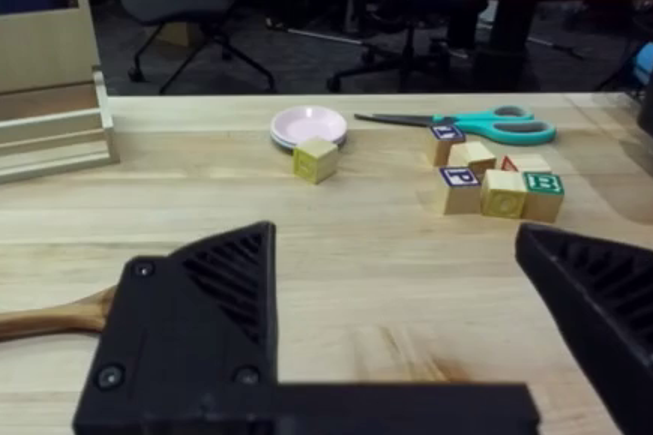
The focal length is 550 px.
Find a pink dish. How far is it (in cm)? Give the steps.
Position in the image: (303, 122)
Endpoints: (270, 125), (345, 122)
Size in the image = √((345 − 270)² + (125 − 122)²) = 75 px
Physical size ≈ 8.0 cm
Distance from the camera = focal length × physical size ÷ size in the image = 550 × 8.0 ÷ 75 = 58.7 cm
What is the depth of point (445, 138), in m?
0.52
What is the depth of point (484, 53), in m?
1.72
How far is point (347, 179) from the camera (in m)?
0.52
